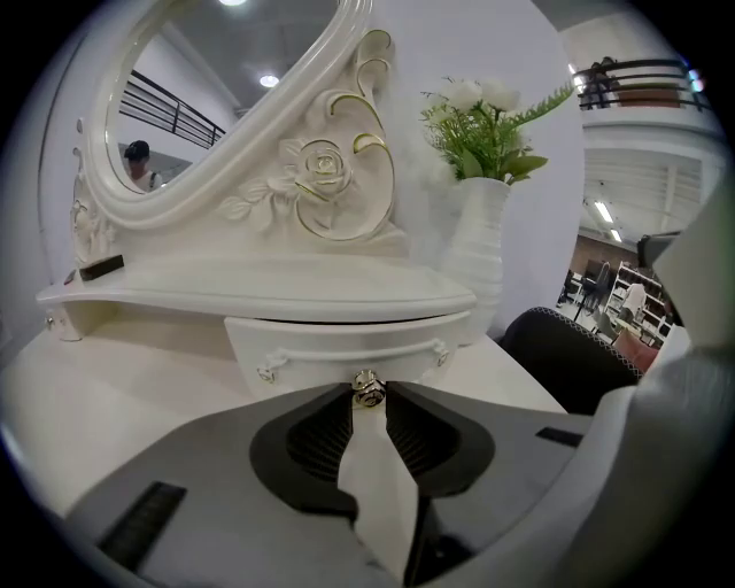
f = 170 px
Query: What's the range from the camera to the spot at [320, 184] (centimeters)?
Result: The estimated depth of the spot at [320, 184] from the camera is 16.0 centimeters.
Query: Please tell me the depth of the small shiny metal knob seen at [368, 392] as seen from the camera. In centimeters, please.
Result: Looking through the camera, the small shiny metal knob seen at [368, 392] is about 10.2 centimeters away.
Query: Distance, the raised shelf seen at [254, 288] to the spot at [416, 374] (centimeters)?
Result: A string stretched from the raised shelf seen at [254, 288] to the spot at [416, 374] would measure 12.7 centimeters.
